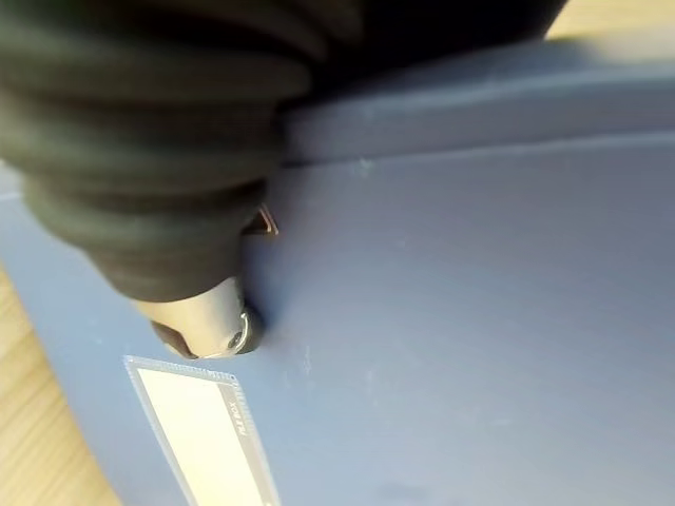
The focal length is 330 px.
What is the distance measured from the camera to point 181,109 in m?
0.06

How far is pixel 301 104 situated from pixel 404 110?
0.95 inches

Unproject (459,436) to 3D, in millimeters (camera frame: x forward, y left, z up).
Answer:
(105, -44, -53)

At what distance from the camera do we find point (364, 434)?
119 millimetres

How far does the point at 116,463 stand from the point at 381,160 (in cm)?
22.5

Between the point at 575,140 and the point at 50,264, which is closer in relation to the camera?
the point at 575,140

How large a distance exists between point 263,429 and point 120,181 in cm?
11.0

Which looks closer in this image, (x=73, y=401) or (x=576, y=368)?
(x=576, y=368)

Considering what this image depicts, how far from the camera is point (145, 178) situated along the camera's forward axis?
6.4 cm

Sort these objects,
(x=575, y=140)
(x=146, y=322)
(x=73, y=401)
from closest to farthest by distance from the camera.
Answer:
(x=575, y=140) → (x=146, y=322) → (x=73, y=401)

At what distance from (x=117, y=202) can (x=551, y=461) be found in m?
0.13

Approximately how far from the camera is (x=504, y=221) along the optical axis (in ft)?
0.25

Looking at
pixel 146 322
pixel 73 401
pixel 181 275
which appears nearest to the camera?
pixel 181 275

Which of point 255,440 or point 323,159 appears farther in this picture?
point 255,440

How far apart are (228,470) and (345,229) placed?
14.0cm

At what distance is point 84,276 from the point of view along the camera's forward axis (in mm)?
133

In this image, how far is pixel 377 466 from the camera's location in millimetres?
123

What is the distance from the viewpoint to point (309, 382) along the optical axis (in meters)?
0.12

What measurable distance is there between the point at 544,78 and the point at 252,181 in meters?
0.06

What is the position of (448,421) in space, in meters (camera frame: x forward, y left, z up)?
(0.104, -0.040, -0.048)

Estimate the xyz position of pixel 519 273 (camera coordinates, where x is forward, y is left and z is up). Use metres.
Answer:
(0.079, -0.047, -0.001)

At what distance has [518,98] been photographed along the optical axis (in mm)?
66

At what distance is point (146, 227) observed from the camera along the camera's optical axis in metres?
0.07
